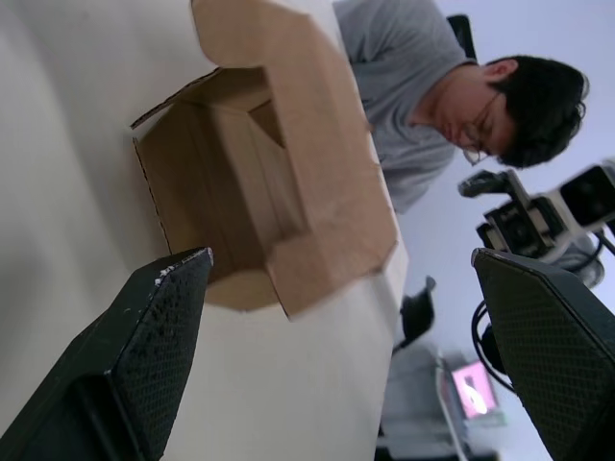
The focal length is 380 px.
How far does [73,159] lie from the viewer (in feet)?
0.458

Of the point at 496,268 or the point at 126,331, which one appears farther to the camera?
the point at 496,268

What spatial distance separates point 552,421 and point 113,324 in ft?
0.261

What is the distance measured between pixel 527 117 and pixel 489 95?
0.091 m

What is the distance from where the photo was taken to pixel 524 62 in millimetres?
797

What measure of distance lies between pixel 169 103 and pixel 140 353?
11.5cm

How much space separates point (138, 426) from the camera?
0.062 meters

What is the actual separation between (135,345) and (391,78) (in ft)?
3.068

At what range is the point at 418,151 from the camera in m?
0.939

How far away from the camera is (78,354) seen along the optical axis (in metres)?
0.058

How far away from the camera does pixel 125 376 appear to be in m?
0.059

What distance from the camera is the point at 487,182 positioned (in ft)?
1.090

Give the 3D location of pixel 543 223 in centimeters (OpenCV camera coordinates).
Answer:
(19.3, -0.5, 30.7)

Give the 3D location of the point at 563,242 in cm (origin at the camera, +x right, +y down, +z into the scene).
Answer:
(20.9, 1.0, 30.5)

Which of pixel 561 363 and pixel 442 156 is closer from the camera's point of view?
pixel 561 363

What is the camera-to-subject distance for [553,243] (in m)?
0.307

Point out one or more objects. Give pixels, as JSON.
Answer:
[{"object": "hollow box", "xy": [288, 144]}]

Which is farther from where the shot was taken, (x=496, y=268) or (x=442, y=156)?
(x=442, y=156)
